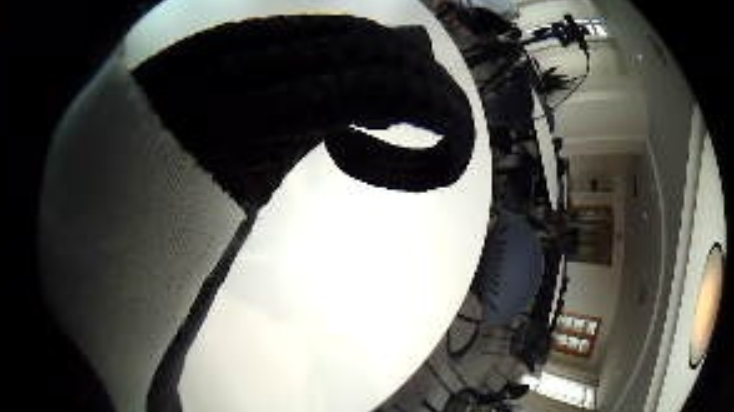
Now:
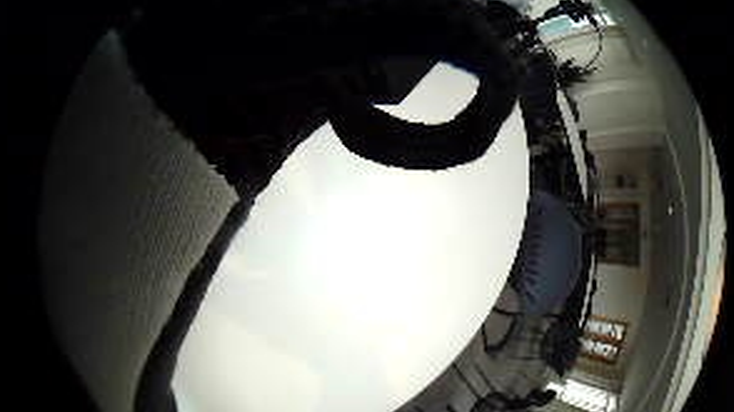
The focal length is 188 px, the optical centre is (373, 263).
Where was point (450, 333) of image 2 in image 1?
[408, 357]
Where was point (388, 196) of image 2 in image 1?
[359, 276]
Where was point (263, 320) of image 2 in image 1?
[278, 367]
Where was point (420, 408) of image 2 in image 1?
[398, 405]
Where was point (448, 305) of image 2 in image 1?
[405, 339]
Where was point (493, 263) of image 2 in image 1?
[444, 301]
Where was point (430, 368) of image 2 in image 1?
[394, 382]
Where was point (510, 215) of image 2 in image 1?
[464, 259]
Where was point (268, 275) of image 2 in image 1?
[279, 340]
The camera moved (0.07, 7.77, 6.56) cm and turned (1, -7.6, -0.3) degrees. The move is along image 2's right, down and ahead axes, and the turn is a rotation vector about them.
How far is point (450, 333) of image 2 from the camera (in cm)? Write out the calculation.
In image 1: (408, 357)
Lens distortion: too large to triangulate
Depth ≈ 22.1 cm
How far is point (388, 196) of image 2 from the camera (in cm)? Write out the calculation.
In image 1: (359, 276)
Lens distortion: small
With the camera's turn undone = (359, 276) rotated by (-1, 7.6, 0.3) degrees = (384, 279)
Parallax in y = 279 - 196 = 83 px
Pixels from centre = 279 - 263 = 16 px
Depth = (focal length × move down - pixels from centre × move ahead) / parallax = (188 × 7.77 - 16 × 6.56) / 83 = (1460.76 - 104.96) / 83 = 1355.8 / 83 = 16.3 cm
